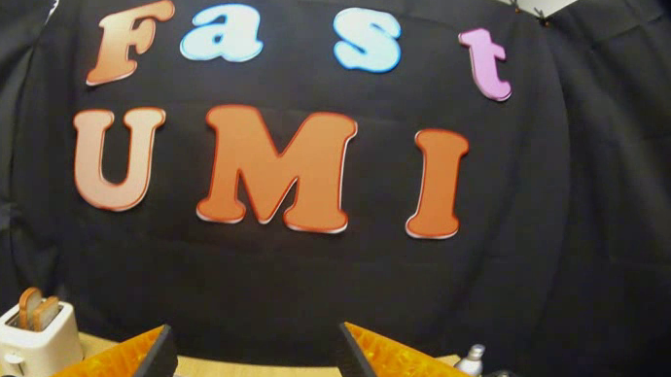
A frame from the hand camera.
(1) The small white bottle at pixel (x=471, y=360) — depth? [cm] Roughly is fine.
Solution: 42
(2) What's the camera depth reading for the white toaster at pixel (x=35, y=339)? [cm] Roughly is fine.
Solution: 26
(3) Which lies at a shorter distance from the camera: point (x=348, y=192) or point (x=478, y=2)?
Solution: point (x=348, y=192)
(4) What's the distance from my viewpoint to point (x=204, y=338)? [cm] Roughly is fine.
Solution: 68
(5) Say the depth of point (x=418, y=277). [cm] Roughly is fine.
Solution: 75
(6) Give me the range from the camera to point (x=17, y=33). [cm] Roughly is fine.
Solution: 50
(7) Point (x=420, y=252) — depth? [cm] Roughly is fine.
Solution: 75
(8) Camera-to-point (x=339, y=307) range? [cm] Roughly is fine.
Solution: 72
